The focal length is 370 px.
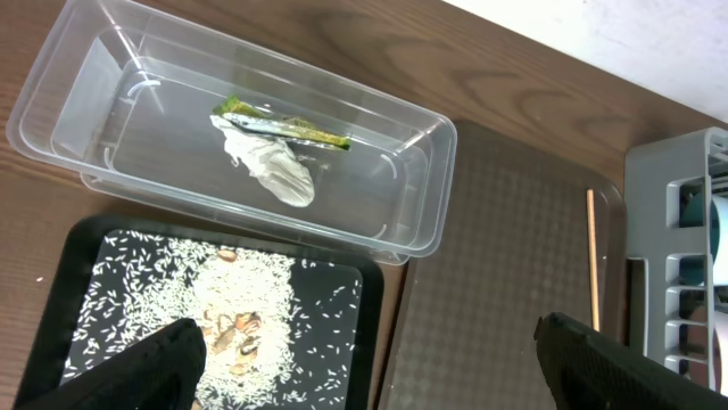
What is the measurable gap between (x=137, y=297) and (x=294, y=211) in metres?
0.16

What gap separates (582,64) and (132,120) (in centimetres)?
59.5

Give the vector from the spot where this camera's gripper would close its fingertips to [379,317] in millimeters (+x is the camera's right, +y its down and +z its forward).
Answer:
(14, 84, 294)

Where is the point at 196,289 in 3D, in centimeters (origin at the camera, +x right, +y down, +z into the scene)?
(-15.9, 7.9, 34.3)

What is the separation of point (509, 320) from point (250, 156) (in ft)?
1.13

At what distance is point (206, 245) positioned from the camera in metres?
0.35

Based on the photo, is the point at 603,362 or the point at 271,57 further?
the point at 271,57

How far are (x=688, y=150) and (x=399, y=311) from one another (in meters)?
0.42

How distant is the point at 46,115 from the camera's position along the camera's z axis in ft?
0.84

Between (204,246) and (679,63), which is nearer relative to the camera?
(204,246)

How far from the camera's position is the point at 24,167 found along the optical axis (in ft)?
1.06

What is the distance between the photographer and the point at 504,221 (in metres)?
0.46

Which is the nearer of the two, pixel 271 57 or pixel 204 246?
pixel 271 57

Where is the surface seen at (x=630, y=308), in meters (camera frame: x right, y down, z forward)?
(0.345, 0.134, 0.477)

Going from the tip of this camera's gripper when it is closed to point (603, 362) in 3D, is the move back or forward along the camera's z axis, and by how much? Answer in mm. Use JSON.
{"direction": "back", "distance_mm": 26}

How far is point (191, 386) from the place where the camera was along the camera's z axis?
9.3cm

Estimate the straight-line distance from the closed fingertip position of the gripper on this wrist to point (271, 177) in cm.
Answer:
28.3

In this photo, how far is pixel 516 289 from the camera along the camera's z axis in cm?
44.7

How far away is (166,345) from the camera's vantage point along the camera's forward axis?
0.266 ft

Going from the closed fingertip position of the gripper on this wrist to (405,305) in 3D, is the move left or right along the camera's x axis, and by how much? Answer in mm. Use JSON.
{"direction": "right", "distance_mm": 43}

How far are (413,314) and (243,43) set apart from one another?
12.39 inches

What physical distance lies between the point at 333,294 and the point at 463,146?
0.24m

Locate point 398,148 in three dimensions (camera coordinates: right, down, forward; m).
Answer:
(0.036, -0.064, 0.419)

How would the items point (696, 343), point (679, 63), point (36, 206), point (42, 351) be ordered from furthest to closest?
point (679, 63)
point (696, 343)
point (36, 206)
point (42, 351)

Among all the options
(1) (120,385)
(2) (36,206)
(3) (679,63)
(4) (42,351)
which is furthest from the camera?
(3) (679,63)

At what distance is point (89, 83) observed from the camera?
0.30 meters

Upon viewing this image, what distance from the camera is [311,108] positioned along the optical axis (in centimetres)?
38.9
